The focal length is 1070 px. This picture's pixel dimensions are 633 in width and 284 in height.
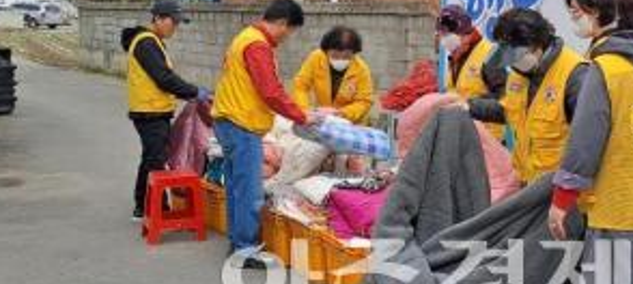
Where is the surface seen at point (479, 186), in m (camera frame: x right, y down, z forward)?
(0.71, 0.20, 4.65)

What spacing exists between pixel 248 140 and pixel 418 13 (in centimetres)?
521

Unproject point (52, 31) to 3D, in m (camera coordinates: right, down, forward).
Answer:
(-10.48, -4.46, 44.11)

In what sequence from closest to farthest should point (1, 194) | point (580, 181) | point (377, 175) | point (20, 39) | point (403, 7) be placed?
1. point (580, 181)
2. point (377, 175)
3. point (1, 194)
4. point (403, 7)
5. point (20, 39)

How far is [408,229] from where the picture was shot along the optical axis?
4584 mm

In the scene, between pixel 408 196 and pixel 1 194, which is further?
pixel 1 194

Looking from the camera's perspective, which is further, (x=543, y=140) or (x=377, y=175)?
(x=377, y=175)

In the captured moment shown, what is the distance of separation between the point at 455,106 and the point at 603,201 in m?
1.30

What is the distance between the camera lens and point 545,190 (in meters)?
4.34

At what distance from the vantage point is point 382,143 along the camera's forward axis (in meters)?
6.28

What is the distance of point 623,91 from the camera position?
10.9 feet

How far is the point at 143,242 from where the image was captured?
24.4 ft

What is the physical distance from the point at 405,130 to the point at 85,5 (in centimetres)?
1850

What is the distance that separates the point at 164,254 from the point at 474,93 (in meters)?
2.44

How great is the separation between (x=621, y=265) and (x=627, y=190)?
0.83 feet

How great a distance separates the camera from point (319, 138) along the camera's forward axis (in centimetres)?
626

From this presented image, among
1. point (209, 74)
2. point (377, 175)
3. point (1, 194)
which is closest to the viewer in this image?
point (377, 175)

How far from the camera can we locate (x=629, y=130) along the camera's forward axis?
334 cm

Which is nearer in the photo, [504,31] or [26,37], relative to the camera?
[504,31]

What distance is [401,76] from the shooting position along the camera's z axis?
1139 centimetres

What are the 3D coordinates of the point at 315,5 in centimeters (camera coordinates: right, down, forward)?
(-1, -173, 1356)

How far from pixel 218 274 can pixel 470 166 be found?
230cm

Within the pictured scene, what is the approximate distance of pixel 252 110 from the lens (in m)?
6.29
